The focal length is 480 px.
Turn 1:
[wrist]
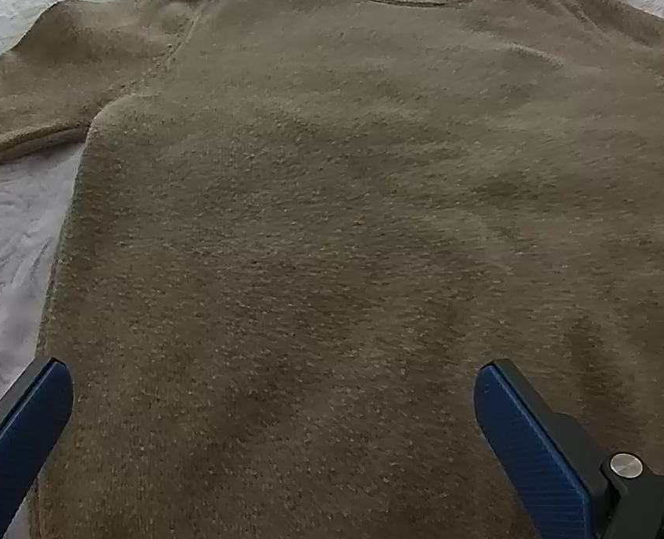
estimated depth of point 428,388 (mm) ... 180
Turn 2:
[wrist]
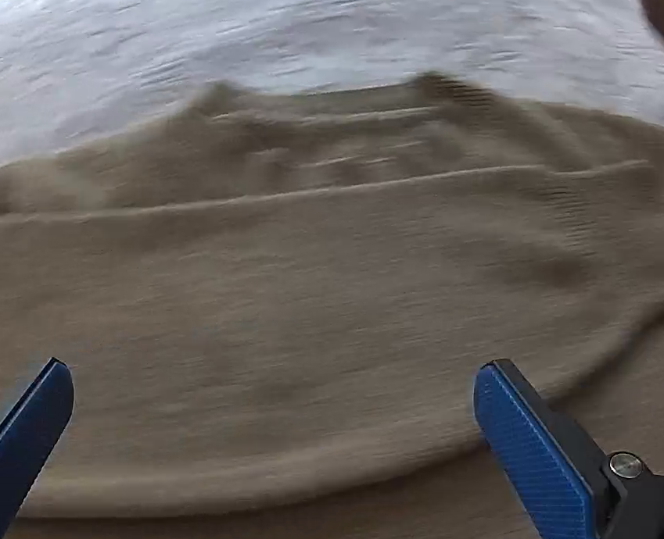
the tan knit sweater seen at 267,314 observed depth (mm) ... 173
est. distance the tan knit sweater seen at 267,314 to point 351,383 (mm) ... 40
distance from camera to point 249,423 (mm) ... 148
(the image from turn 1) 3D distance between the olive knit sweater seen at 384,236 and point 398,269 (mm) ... 18
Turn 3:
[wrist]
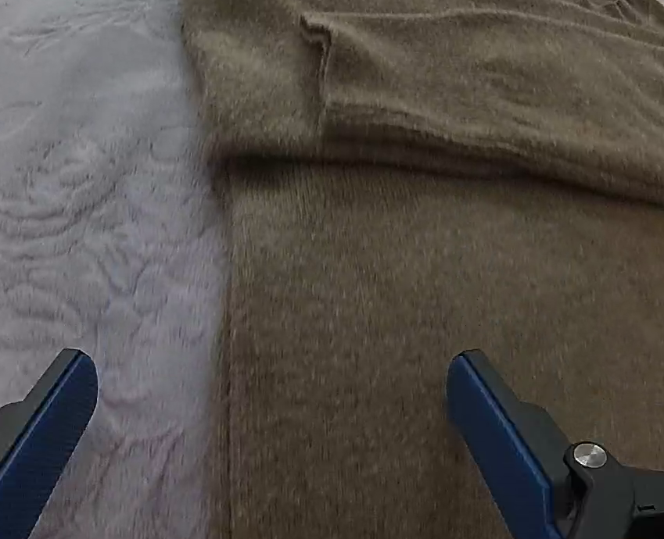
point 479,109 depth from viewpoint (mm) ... 173
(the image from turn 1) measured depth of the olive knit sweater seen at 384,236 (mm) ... 215
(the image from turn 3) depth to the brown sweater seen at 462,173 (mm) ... 159
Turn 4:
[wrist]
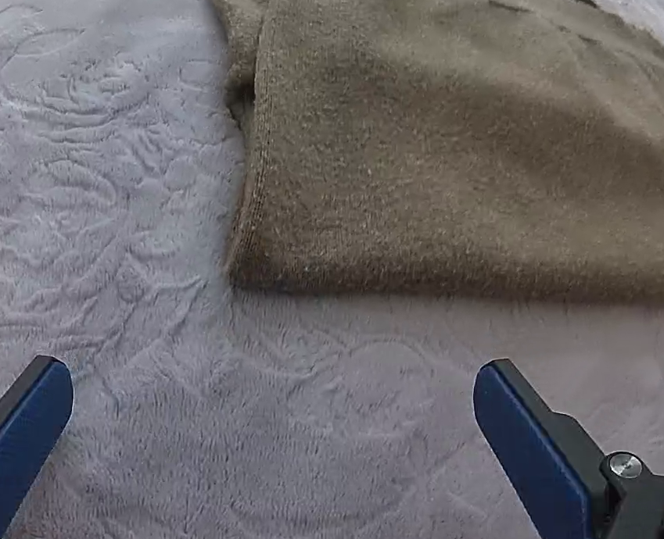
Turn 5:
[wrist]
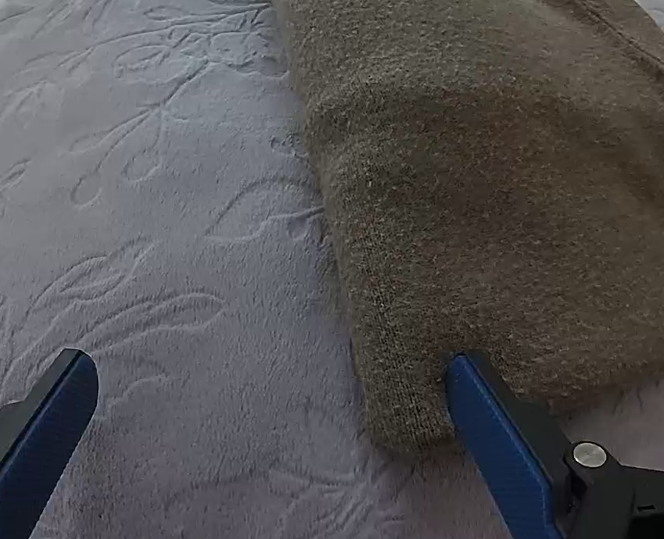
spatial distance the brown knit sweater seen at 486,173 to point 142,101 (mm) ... 126
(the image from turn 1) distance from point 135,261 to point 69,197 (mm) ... 70
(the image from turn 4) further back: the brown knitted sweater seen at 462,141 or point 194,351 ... brown knitted sweater seen at 462,141
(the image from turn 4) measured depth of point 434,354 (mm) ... 141
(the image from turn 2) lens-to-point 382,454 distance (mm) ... 144
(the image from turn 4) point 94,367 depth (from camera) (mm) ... 115
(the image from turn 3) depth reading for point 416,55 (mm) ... 184
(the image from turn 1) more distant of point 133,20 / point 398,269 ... point 133,20
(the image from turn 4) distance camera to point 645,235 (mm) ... 197
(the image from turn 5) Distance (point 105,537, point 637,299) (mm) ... 164
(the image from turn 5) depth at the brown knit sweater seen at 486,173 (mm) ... 132
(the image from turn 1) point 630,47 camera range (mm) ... 310
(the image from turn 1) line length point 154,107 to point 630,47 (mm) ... 368
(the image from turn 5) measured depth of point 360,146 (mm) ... 133
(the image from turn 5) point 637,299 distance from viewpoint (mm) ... 131
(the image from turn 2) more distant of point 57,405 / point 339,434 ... point 339,434
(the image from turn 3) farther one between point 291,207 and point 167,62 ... point 167,62
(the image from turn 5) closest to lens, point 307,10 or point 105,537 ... point 105,537
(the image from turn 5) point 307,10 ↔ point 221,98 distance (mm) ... 47
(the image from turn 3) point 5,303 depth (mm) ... 120
